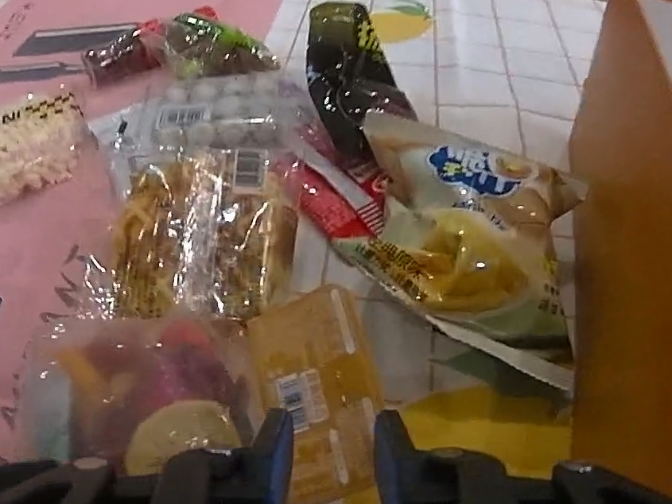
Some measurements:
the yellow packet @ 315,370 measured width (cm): 3.7
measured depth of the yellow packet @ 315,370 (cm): 18.9
